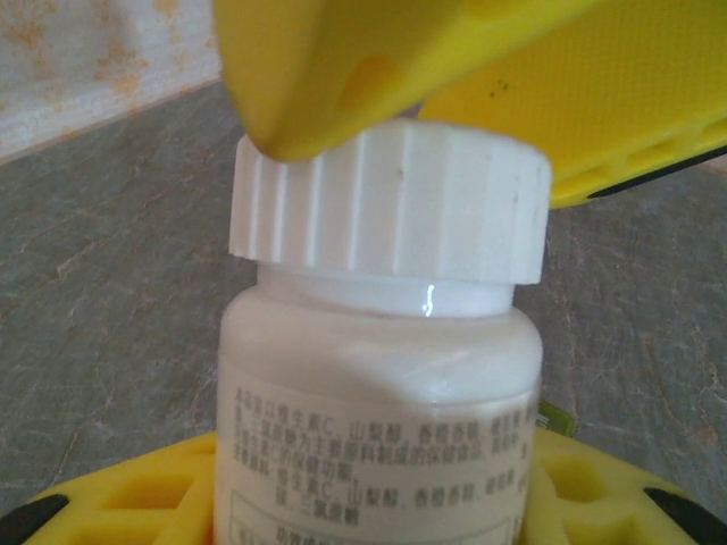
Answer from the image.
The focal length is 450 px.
how far between the ribbed white cap at pixel [392, 199] and the white pill bottle at pixel [375, 386]
No need to be exact.
2 cm.
how far between point [670, 449] and point [403, 396]
No need to be exact.
26 cm.
how far between point [217, 334] and point [158, 227]
No need to be exact.
12 cm.
how far between point [481, 27] and point [122, 229]
No need to be exact.
35 cm.
Tell me how far into the scene point [403, 396] sits, measured from the camera. No need to be exact.
5 cm.
Point [670, 449] is further than the white pill bottle at pixel [375, 386] by how much? No need to be exact.
19 cm.
I'd like the distance from the camera to point [158, 227]. No need to be exact.
33 cm.
depth from camera for the ribbed white cap at pixel [392, 199]
No need to be exact.
5 cm.
